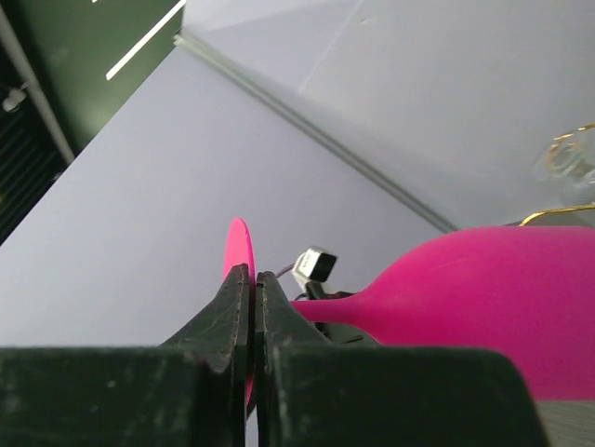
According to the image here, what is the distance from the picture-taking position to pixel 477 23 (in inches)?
25.86

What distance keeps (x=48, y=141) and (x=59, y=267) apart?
7.607ft

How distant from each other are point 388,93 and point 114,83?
182.5 cm

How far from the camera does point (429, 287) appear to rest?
17.0 cm

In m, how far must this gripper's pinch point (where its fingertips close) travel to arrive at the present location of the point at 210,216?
0.816

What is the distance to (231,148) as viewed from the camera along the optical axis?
39.13 inches

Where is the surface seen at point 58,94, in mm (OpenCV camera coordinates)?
(-1346, -725, 2138)

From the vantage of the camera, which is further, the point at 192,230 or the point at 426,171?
the point at 426,171

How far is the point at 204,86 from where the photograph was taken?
1.001m

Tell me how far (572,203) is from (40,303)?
0.896 m

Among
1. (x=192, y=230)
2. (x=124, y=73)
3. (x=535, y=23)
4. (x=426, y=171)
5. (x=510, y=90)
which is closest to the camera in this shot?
(x=535, y=23)

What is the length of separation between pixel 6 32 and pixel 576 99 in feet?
6.890

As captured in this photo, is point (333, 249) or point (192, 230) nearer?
point (192, 230)

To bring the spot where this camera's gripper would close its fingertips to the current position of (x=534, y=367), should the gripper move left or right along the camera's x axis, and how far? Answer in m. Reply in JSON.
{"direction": "right", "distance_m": 0.109}

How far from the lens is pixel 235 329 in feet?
0.271

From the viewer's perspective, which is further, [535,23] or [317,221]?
[317,221]

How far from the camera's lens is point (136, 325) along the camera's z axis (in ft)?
2.748

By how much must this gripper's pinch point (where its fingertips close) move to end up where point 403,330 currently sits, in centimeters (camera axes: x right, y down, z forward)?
(5.9, 2.6, 2.0)

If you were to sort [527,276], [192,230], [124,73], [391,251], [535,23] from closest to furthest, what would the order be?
[527,276], [535,23], [192,230], [391,251], [124,73]

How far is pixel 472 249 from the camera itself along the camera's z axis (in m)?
0.177

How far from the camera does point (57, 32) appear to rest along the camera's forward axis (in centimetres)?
173.2

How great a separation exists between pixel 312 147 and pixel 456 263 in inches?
36.43

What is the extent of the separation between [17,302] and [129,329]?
231 mm

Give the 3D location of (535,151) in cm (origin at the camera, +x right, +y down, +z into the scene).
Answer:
(45.5, -13.8, 80.9)

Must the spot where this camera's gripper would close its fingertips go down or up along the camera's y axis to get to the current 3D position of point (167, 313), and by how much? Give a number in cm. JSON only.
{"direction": "down", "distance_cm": 18.1}

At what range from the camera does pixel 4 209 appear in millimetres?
2667

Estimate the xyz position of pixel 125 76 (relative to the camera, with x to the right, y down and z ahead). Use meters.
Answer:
(-0.939, -0.797, 2.106)
